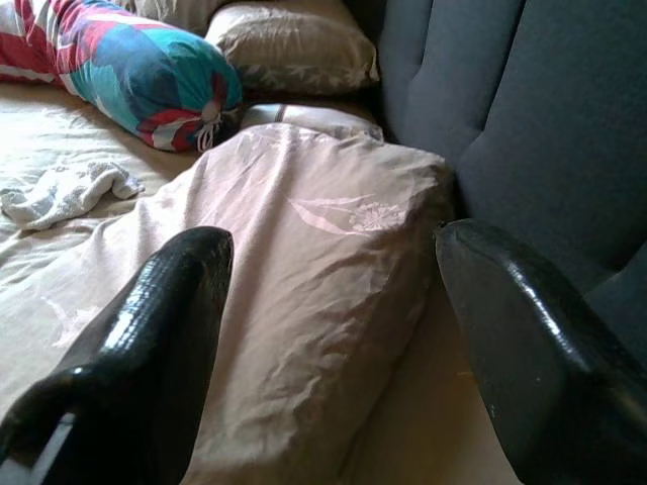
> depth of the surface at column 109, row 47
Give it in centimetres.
72.2
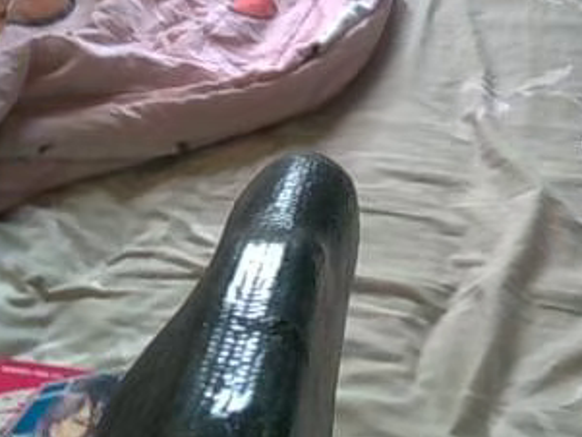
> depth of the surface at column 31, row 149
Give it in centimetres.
74.3
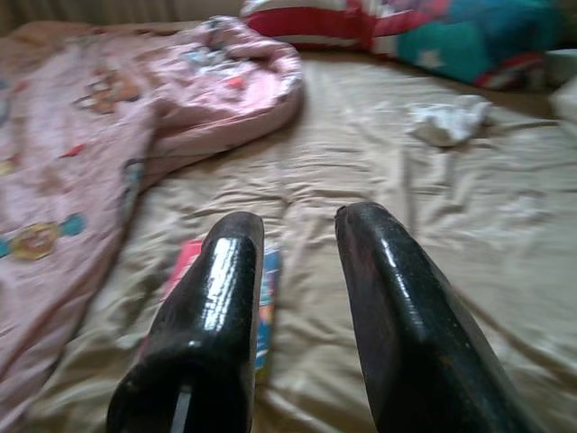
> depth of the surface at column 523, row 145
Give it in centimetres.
72.2
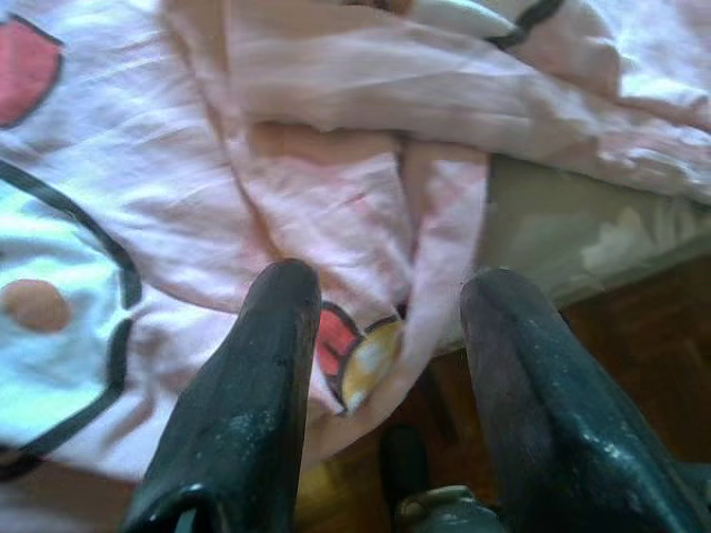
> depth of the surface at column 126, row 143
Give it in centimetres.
27.3
